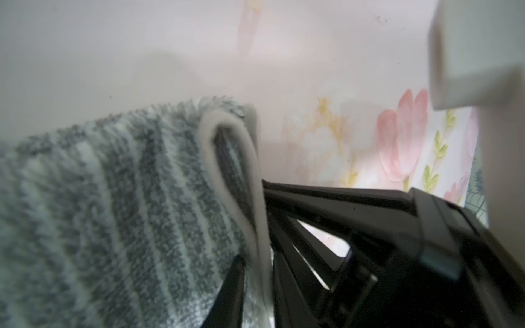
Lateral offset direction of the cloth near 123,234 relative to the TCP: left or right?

The answer is left.

